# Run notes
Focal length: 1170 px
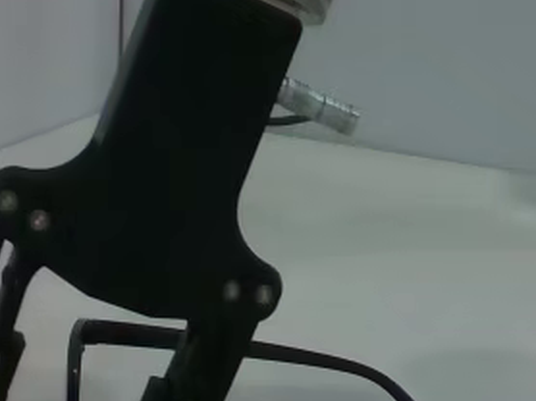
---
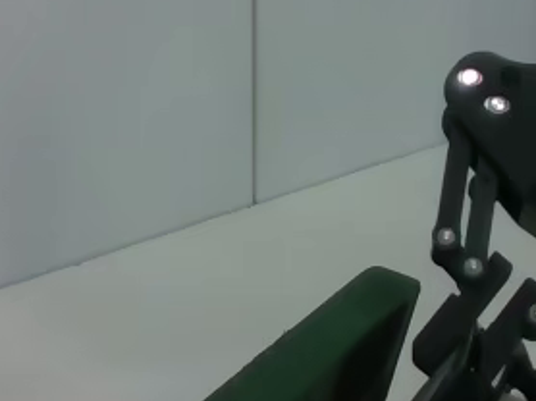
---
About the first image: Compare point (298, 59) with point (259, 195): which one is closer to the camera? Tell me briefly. Point (259, 195).
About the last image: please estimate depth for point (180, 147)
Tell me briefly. 62.5 centimetres.
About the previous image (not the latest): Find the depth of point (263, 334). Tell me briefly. It's 53.6 centimetres away.
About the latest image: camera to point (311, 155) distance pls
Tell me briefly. That's 72.0 centimetres.
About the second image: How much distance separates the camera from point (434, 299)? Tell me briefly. Roughly 54.9 centimetres from the viewpoint.
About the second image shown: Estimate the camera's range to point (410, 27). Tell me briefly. 77.6 centimetres.
